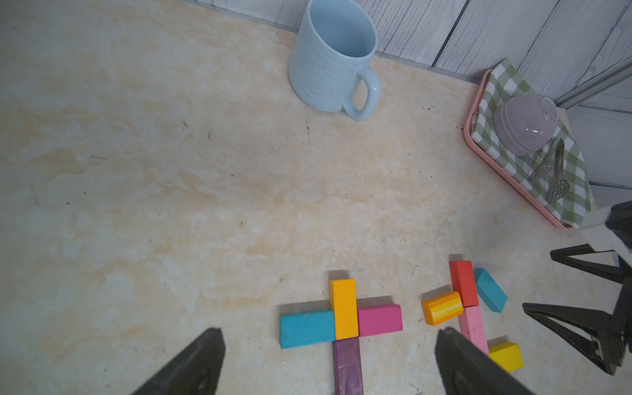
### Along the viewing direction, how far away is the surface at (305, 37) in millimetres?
257 millimeters.

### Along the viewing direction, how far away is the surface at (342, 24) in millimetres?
293 millimeters.

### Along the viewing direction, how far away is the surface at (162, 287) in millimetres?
216 millimeters.

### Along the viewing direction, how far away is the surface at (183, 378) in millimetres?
68 millimeters.

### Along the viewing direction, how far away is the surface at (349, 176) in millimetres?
315 millimeters.

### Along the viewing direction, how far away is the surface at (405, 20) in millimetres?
371 millimeters.

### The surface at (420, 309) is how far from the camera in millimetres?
304 millimeters.

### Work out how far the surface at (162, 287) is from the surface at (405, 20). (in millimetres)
495 millimeters.

